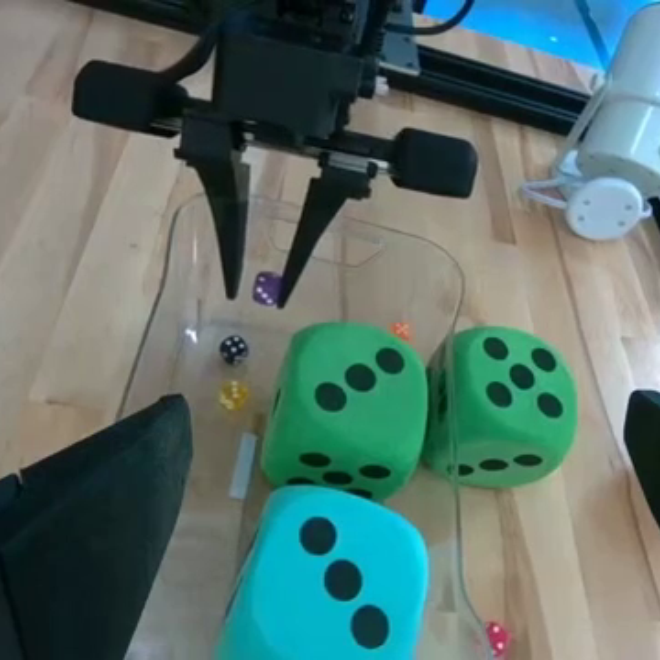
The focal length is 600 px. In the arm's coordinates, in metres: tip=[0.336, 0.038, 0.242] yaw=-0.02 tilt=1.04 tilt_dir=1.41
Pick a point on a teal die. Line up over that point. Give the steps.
Teal die: pixel (329, 598)
Where the gripper would land: (293, 631)
Error right in the picture ≈ 0.014 m
Error up in the picture ≈ 0.013 m
Picture right, in the arm's axes = (cos(yaw), sin(yaw)) = (cos(-0.02), sin(-0.02)) = (1.000, -0.020)
Picture up, in the arm's axes = (-sin(yaw), cos(yaw)) = (0.020, 1.000)
Move = error right × picture right + error up × picture up = 0.014 × (1.000, -0.020) + 0.013 × (0.020, 1.000) = (0.014, 0.013) m
New position = tip + move = (0.336, 0.038) + (0.014, 0.013) = (0.350, 0.051) m
Distance to move = √(0.014² + 0.013²) = 0.019 m
Already lined up (within 0.02 m)? 0.019 < 0.02, so yes
